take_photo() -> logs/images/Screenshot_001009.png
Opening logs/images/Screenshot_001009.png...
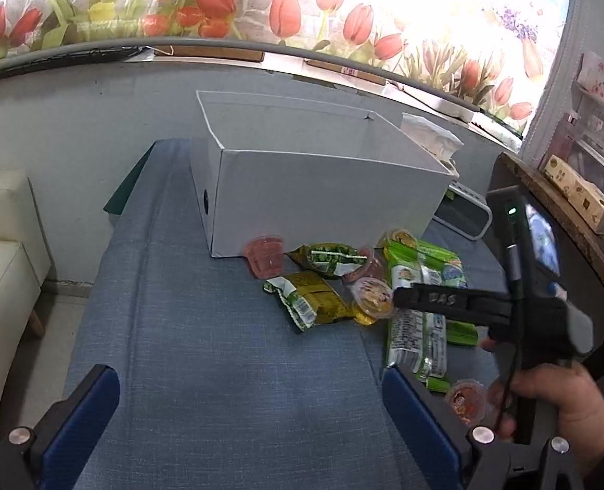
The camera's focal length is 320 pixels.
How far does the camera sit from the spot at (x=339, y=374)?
about 25.5 cm
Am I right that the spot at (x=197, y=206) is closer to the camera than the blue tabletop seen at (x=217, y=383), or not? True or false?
false
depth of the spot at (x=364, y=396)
about 24.4 cm
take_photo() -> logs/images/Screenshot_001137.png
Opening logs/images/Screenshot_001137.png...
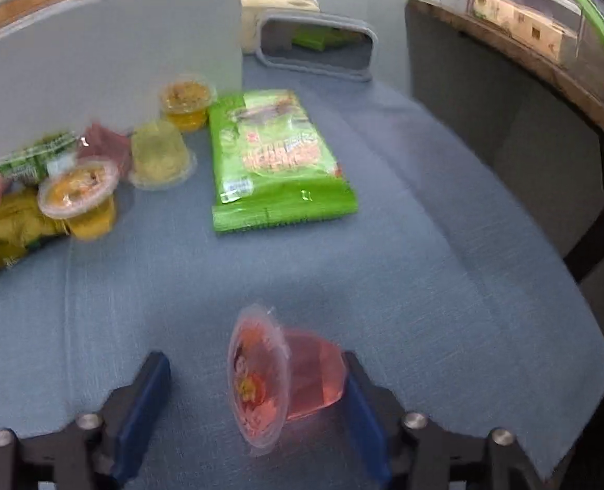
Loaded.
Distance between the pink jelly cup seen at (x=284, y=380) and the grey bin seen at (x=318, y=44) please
about 34.6 cm
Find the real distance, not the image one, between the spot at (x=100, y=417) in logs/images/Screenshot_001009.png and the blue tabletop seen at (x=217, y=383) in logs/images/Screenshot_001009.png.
about 15.3 cm
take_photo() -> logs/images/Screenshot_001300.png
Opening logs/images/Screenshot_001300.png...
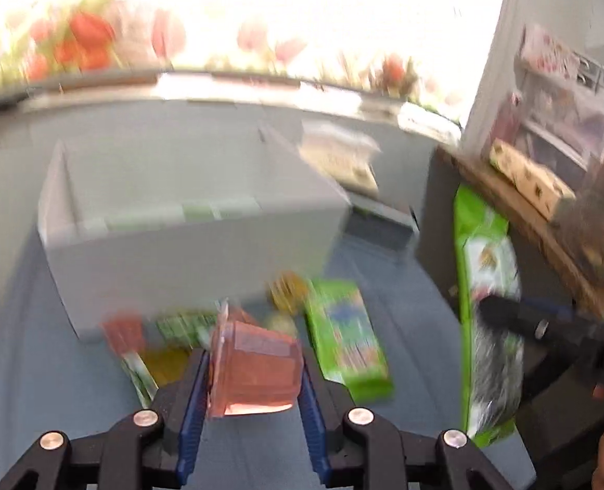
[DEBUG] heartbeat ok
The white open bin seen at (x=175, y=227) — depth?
about 23.3 cm
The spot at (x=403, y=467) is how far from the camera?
about 5.4 cm
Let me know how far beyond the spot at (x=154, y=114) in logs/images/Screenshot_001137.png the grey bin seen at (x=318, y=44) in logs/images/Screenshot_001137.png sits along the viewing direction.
about 8.4 cm
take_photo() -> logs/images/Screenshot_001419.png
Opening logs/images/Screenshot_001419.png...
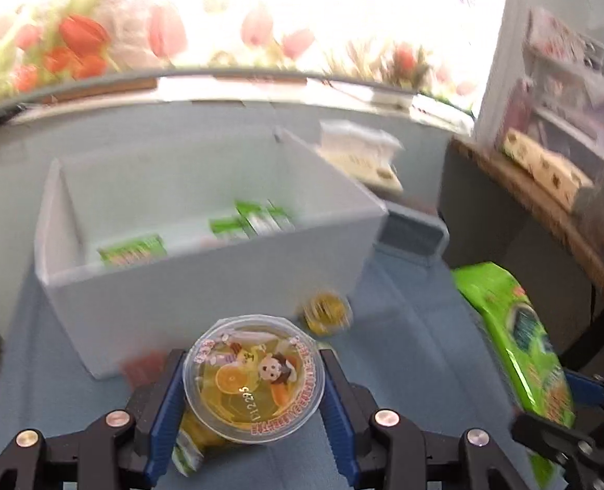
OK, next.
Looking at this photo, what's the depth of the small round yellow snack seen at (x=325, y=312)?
about 29.9 cm
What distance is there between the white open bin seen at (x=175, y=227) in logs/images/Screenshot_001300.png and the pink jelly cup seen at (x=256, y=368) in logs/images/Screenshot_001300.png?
about 17.3 cm
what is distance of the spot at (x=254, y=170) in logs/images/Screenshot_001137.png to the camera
about 17.8 cm
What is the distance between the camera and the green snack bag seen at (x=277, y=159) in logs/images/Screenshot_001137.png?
about 18.5 cm
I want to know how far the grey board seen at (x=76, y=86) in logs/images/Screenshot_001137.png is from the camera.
about 16.5 cm
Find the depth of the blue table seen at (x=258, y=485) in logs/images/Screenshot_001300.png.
about 19.3 cm
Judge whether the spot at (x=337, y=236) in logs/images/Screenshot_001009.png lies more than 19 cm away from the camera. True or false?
true
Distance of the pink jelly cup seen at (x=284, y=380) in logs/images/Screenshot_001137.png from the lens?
about 8.6 cm
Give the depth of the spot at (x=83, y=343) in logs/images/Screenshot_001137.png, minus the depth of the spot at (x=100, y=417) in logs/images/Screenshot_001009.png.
3.8 cm
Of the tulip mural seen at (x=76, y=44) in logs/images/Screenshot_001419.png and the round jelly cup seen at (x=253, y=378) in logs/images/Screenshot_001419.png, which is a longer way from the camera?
the tulip mural
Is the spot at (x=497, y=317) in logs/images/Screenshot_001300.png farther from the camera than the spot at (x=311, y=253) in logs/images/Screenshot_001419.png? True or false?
false
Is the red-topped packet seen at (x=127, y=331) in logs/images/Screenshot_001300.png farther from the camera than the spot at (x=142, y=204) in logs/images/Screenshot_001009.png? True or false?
false
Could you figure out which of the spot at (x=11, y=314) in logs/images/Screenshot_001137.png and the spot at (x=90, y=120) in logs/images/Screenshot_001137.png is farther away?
the spot at (x=90, y=120) in logs/images/Screenshot_001137.png
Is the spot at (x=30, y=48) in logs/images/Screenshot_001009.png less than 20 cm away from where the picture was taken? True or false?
false
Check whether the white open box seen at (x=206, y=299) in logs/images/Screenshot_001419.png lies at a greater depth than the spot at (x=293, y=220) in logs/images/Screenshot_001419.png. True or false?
false
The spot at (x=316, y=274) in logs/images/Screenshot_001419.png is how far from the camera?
about 29.3 cm
